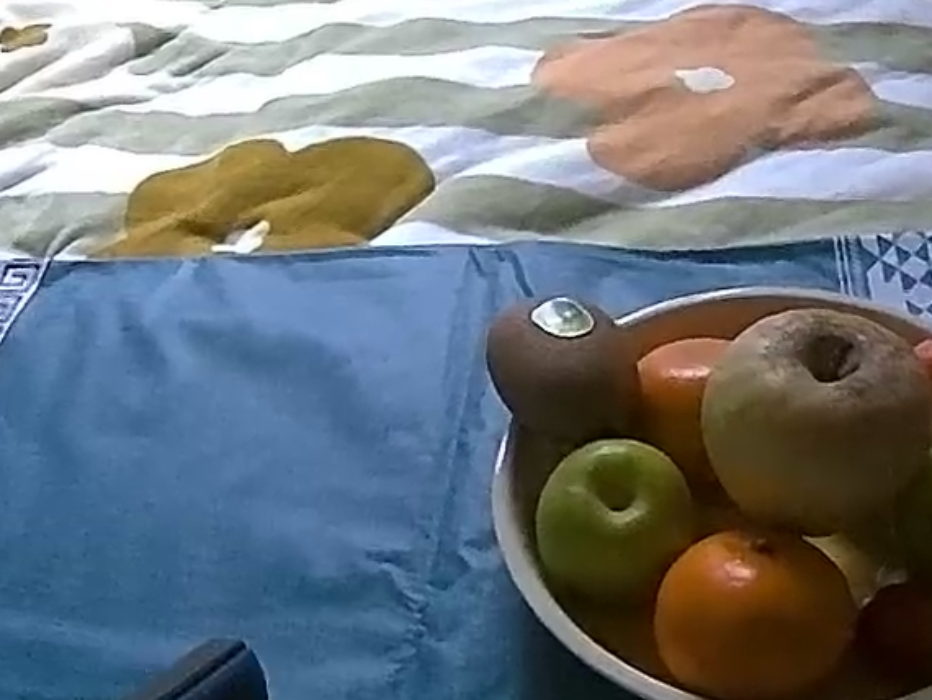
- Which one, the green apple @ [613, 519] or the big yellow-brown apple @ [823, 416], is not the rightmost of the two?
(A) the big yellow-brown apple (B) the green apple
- (B) the green apple
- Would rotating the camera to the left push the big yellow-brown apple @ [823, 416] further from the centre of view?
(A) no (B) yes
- (B) yes
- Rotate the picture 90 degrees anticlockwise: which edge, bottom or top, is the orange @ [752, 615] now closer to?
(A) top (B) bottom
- (A) top
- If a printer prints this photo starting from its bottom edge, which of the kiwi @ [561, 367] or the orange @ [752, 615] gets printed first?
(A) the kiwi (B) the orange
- (B) the orange
